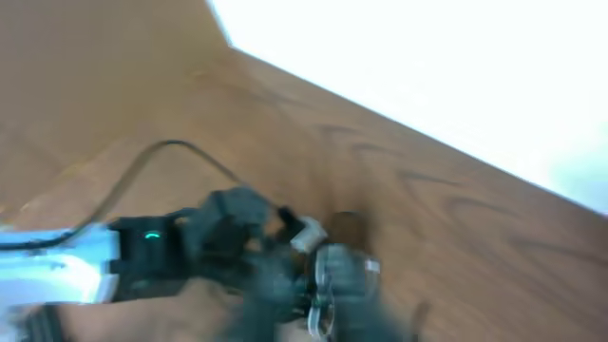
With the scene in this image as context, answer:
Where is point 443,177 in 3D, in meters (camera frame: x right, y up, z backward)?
(0.247, -0.013, -0.535)

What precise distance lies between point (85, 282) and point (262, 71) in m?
0.71

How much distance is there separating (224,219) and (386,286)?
280 mm

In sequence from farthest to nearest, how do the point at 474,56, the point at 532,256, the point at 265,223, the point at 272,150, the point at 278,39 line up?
1. the point at 278,39
2. the point at 272,150
3. the point at 532,256
4. the point at 474,56
5. the point at 265,223

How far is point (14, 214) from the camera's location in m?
0.81

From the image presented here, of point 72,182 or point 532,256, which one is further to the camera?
point 72,182

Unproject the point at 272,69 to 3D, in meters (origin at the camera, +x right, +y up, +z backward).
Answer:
(-0.081, 0.279, -0.863)

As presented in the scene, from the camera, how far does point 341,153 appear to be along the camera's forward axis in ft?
2.06

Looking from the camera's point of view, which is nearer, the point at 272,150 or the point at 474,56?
the point at 474,56

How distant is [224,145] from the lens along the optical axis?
74.5 cm

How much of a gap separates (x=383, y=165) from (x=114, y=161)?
71.4 centimetres

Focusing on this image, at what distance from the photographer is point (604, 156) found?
373mm

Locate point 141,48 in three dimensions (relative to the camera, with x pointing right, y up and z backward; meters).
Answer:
(-0.431, 0.325, -0.824)

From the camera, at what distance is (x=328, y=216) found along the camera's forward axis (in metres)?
0.56

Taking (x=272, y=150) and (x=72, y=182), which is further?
(x=72, y=182)

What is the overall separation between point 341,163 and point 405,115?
15.4cm

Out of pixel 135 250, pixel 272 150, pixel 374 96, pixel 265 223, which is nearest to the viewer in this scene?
pixel 135 250

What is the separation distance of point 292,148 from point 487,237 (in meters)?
0.40

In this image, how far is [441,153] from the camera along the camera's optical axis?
0.56 metres

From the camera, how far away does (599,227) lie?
42.4 cm

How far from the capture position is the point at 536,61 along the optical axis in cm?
35.0

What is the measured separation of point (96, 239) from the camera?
29.8 centimetres

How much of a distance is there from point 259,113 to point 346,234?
394 millimetres
